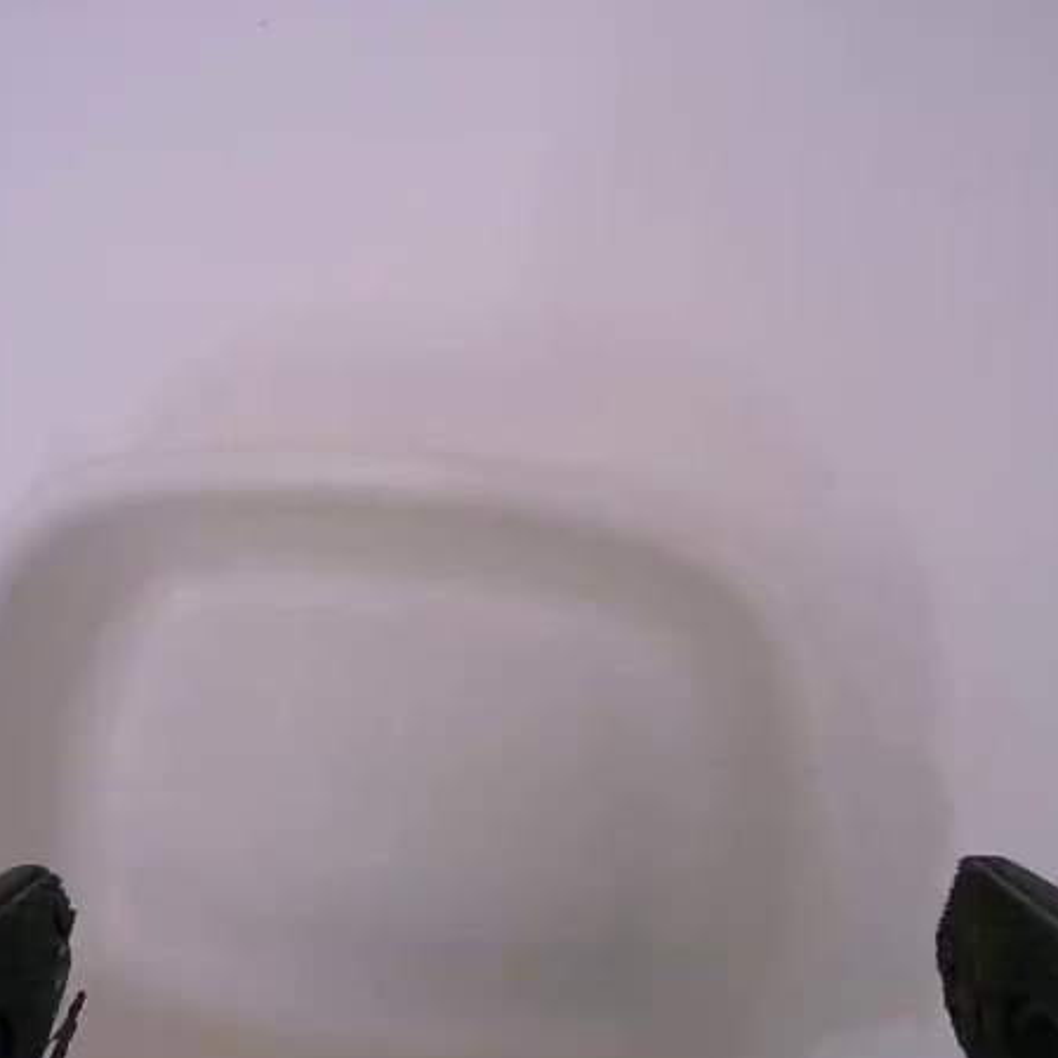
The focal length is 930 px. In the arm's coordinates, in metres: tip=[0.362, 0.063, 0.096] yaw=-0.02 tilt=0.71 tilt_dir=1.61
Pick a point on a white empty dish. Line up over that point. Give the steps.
White empty dish: pixel (432, 731)
Spot straight below the gripper: (543, 858)
Gap right in the picture ≈ -0.026 m
Gap up in the picture ≈ 0.030 m
Picture right, in the arm's axes = (cos(yaw), sin(yaw)) = (cos(-0.02), sin(-0.02)) = (1.000, -0.020)
Picture up, in the arm's axes = (-sin(yaw), cos(yaw)) = (0.020, 1.000)
Move = gap right × picture right + gap up × picture up = -0.026 × (1.000, -0.020) + 0.030 × (0.020, 1.000) = (-0.025, 0.031) m
Goal = tip + move = (0.362, 0.063) + (-0.025, 0.031) = (0.337, 0.094) m
Length of the move = √((-0.025)² + 0.031²) = 0.040 m
Lined up before moving (within 0.02 m)? 0.040 ≥ 0.02, so no
